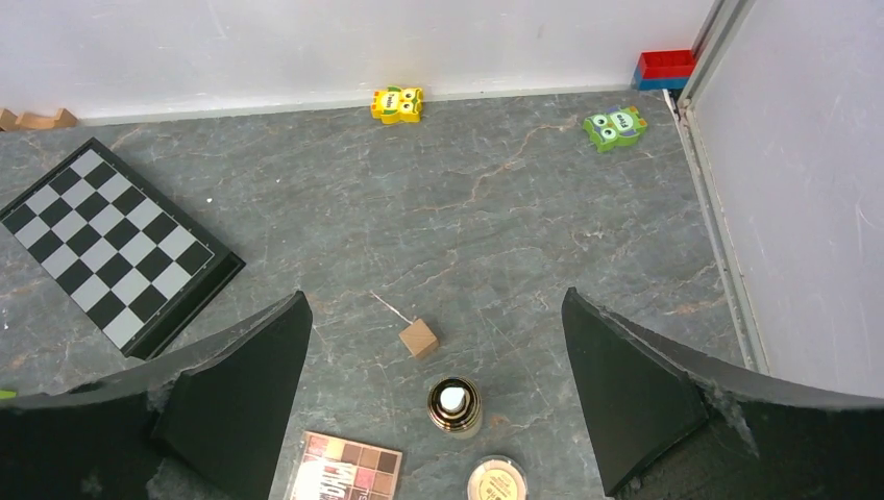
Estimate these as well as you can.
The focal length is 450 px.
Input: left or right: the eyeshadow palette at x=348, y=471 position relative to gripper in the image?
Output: left
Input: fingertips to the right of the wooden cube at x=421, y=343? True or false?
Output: true
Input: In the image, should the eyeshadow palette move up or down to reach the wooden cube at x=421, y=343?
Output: up
